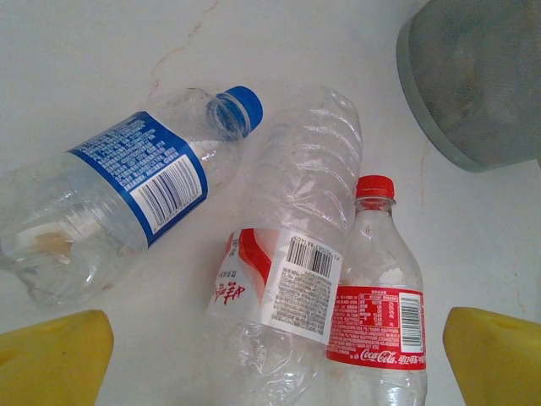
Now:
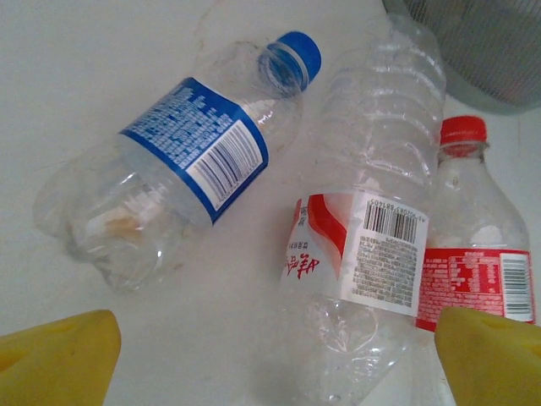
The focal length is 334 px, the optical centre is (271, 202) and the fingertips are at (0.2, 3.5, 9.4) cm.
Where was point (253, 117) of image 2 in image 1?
[197, 154]
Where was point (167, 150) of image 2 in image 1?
[114, 172]
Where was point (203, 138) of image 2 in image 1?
[149, 166]
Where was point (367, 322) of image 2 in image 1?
[283, 347]
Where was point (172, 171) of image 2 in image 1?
[117, 192]
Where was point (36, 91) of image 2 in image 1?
out of view
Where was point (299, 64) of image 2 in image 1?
[243, 114]
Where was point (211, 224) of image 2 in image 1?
[147, 246]
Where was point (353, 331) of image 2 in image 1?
[270, 355]
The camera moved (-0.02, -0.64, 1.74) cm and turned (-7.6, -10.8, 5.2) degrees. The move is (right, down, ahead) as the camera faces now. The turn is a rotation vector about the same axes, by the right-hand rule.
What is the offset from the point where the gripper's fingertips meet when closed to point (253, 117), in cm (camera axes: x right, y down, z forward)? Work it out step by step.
In image 1: (197, 154)
Lens distortion: small
Corrected for the turn = (197, 154) rotated by (7.6, 10.8, -5.2) degrees = (254, 114)
Parallax in y = 114 - 117 = -3 px, too small to triangulate
Depth by eye ≈ 14.5 cm
Right of the camera = (x - centre x) × depth / focal length = (253 - 271) × 14.5 / 334 = -0.8 cm
Down from the camera = (y - centre y) × depth / focal length = (117 - 202) × 14.5 / 334 = -3.7 cm
Offset = (right, down, depth) - fingertips = (-0.8, -3.7, 14.5) - (0.2, 3.5, 9.4) = (-1.0, -7.2, 5.1) cm
Between the fingers? no
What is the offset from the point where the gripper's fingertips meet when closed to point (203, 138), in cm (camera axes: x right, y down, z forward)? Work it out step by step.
In image 1: (149, 166)
Lens distortion: small
Corrected for the turn = (149, 166) rotated by (7.6, 10.8, -5.2) degrees = (210, 131)
Parallax in x = 210 - 203 = 7 px, too small to triangulate
Depth by eye ≈ 13.4 cm
Right of the camera = (x - centre x) × depth / focal length = (203 - 271) × 13.4 / 334 = -2.7 cm
Down from the camera = (y - centre y) × depth / focal length = (138 - 202) × 13.4 / 334 = -2.6 cm
Offset = (right, down, depth) - fingertips = (-2.7, -2.6, 13.4) - (0.2, 3.5, 9.4) = (-2.9, -6.1, 4.0) cm
Between the fingers? no
